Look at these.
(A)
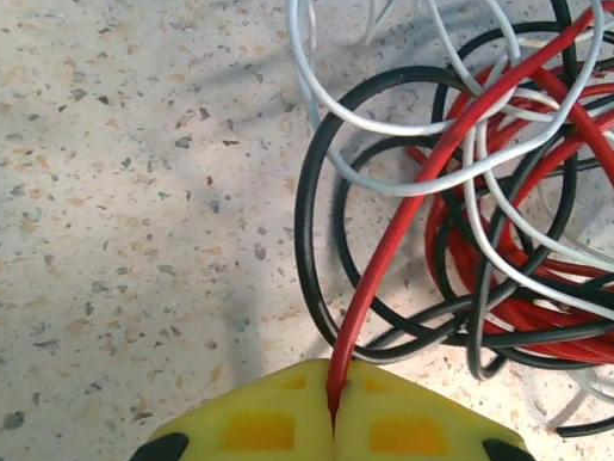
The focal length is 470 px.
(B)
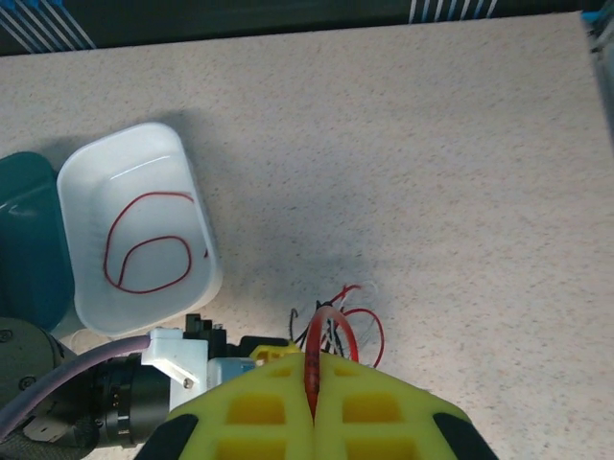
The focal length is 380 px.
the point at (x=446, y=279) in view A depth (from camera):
0.124 metres
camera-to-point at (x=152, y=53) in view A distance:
0.121 metres
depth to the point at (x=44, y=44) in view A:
0.112 metres
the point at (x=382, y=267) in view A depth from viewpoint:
0.079 metres
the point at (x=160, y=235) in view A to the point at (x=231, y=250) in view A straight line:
0.018 metres
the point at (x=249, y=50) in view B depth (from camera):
0.563 metres
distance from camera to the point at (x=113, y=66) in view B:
0.585 metres
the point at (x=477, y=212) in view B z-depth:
0.452 metres
